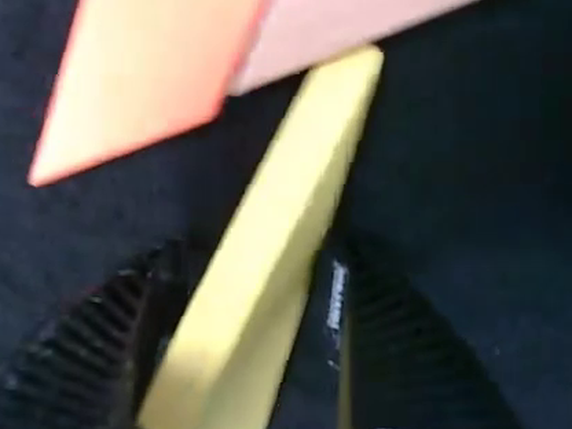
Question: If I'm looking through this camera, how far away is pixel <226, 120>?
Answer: 109 mm

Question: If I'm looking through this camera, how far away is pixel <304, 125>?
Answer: 103 mm

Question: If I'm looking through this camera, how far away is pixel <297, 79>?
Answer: 106 mm

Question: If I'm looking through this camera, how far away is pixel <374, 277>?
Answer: 114 mm

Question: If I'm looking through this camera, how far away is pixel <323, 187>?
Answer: 107 mm

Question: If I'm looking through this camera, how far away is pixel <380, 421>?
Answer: 87 mm

